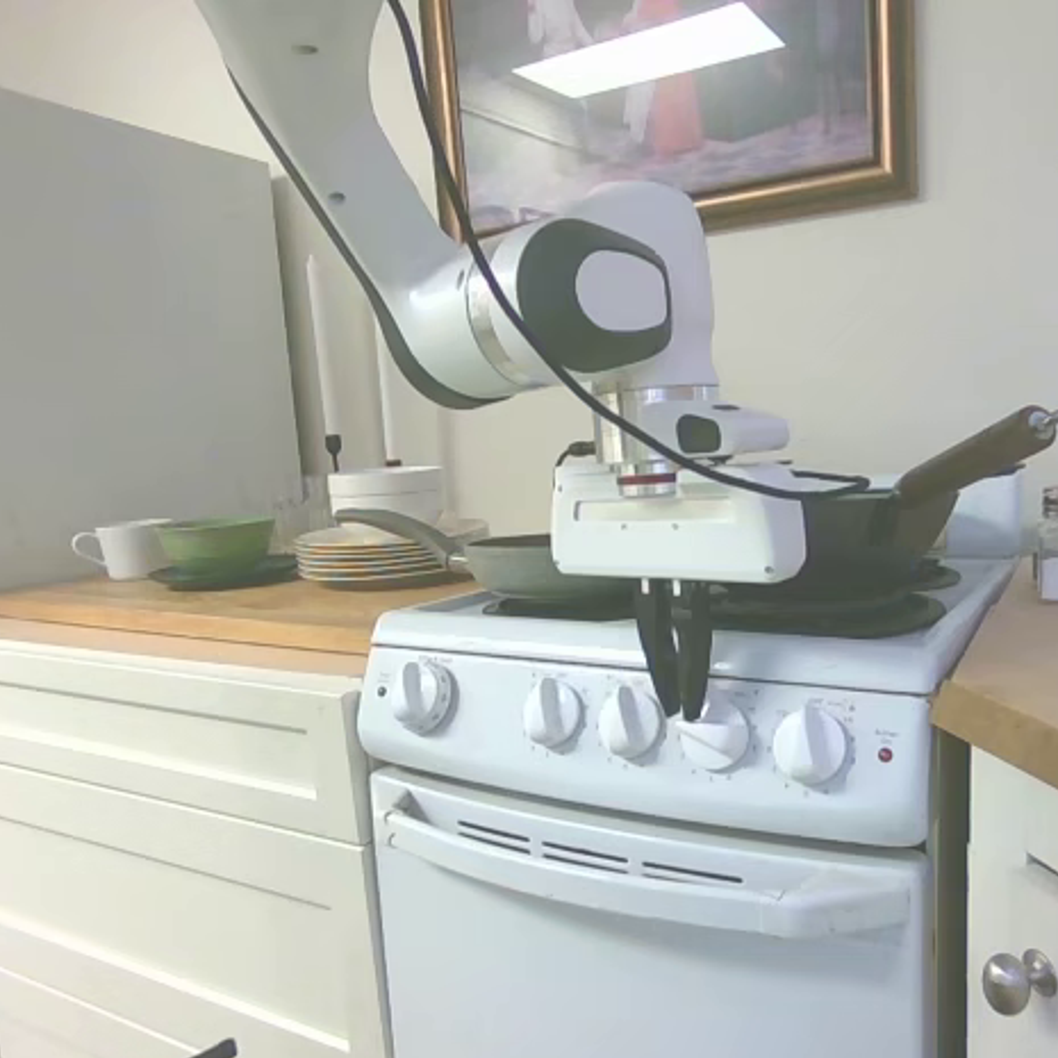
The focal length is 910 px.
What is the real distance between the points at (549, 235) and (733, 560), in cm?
21.9
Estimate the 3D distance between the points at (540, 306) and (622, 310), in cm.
5.0
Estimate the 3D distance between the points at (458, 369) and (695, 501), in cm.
16.7
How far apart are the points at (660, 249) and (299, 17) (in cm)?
22.6
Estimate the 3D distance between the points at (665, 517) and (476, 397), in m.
0.143
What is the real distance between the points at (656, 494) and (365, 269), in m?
0.227
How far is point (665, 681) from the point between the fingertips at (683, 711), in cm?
2.6
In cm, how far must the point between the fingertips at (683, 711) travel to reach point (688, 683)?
2.7
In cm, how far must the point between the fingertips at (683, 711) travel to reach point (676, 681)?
2.8
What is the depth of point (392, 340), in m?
0.572
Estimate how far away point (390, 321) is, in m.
0.568
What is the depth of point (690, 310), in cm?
56.9
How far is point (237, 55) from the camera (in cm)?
44.9
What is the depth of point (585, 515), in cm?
64.7
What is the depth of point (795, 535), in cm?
55.5
